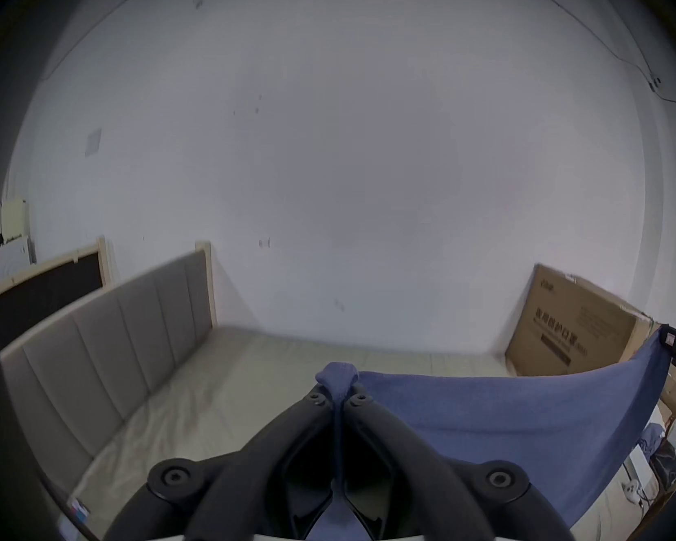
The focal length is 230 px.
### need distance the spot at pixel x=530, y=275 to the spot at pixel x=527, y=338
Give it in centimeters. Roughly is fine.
Around 31cm

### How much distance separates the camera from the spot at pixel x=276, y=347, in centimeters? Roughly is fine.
Around 90cm

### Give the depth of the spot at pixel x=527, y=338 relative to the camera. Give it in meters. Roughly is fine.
Around 0.83m

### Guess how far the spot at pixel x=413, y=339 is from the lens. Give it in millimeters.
Around 981mm

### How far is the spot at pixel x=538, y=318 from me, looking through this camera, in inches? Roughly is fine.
Around 31in

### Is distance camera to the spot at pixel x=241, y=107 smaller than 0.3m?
No

